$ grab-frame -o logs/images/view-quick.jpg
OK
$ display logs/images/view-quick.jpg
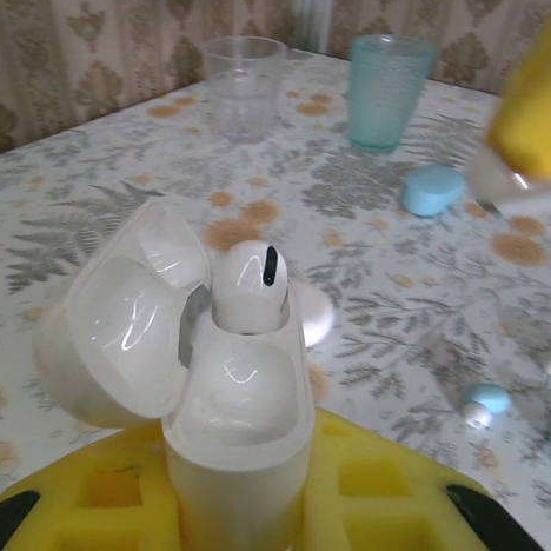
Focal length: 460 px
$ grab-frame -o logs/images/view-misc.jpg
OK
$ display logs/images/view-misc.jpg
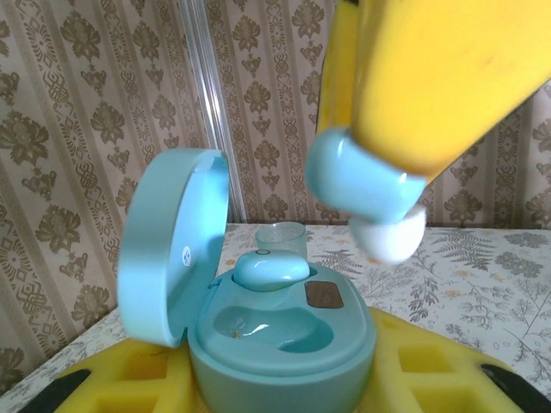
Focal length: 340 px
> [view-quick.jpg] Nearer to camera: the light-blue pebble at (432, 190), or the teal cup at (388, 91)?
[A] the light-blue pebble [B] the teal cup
[A] the light-blue pebble
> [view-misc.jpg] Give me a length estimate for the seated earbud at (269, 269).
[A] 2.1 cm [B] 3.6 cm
[A] 2.1 cm
